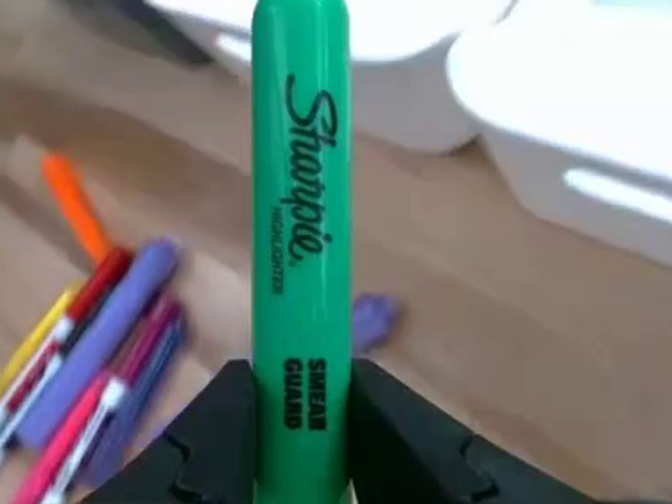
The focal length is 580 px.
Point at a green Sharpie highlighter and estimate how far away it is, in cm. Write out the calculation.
Position in the image: (303, 230)
Opposite edges: (251, 254), (350, 254)
Span in the image = 350 - 251 = 99 px
Real span: about 1.7 cm
Distance = focal length * real span / span in the image = 580 * 1.7 / 99 = 10.0 cm
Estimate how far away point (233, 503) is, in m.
0.069
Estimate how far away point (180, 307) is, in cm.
27.7
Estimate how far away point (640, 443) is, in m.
0.181
